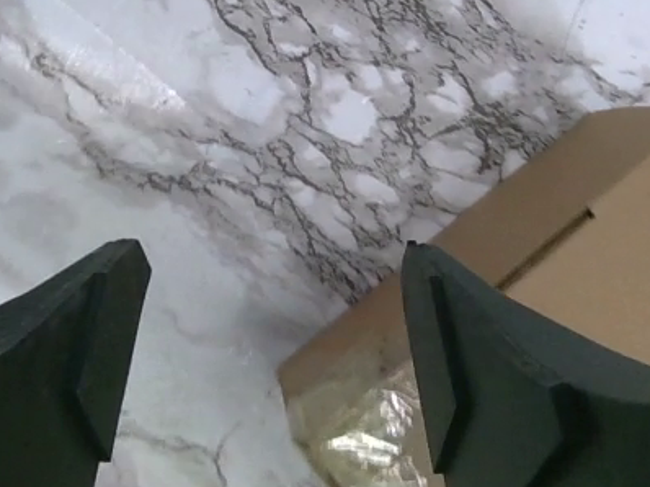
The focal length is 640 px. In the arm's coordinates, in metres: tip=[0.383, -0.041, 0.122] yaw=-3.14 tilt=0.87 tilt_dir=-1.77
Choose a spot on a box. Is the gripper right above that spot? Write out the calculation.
Box: pixel (634, 234)
Going straight down, the gripper lands at: (222, 217)
Error right in the image ≈ 0.135 m
Error up in the image ≈ -0.004 m
Image right, in the arm's axes = (cos(yaw), sin(yaw)) = (cos(-3.14), sin(-3.14)) = (-1.000, -0.002)
Image up, in the arm's axes = (-sin(yaw), cos(yaw)) = (0.002, -1.000)
Move = error right × image right + error up × image up = 0.135 × (-1.000, -0.002) + (-0.004) × (0.002, -1.000) = (-0.135, 0.004) m
Target = tip + move = (0.383, -0.041) + (-0.135, 0.004) = (0.248, -0.037) m
Length of the move = √((-0.135)² + 0.004²) = 0.135 m
Lined up (within 0.02 m)? 0.135 ≥ 0.02, so no
